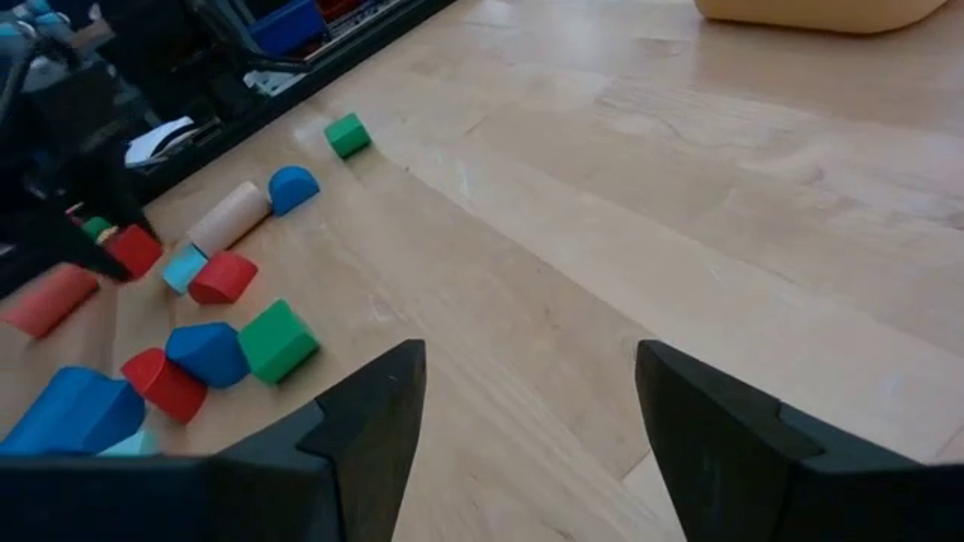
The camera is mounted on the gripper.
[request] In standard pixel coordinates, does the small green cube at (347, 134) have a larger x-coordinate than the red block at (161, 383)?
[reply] yes
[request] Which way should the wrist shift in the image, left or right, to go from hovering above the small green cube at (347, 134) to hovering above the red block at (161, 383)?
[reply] left
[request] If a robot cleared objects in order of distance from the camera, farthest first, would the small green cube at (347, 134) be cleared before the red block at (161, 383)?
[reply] yes
